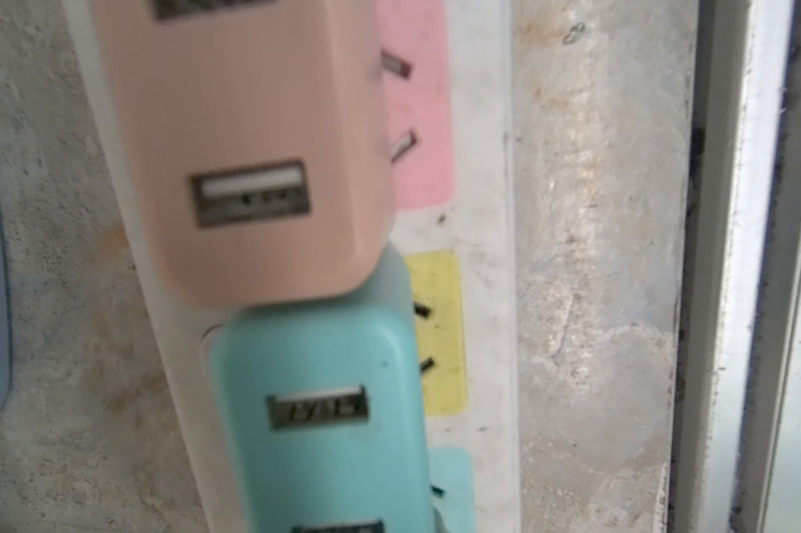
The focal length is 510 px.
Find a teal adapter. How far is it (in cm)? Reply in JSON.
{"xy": [317, 372], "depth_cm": 6.0}
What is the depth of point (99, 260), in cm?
13.5
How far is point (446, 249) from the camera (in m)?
0.099
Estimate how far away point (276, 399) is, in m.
0.062
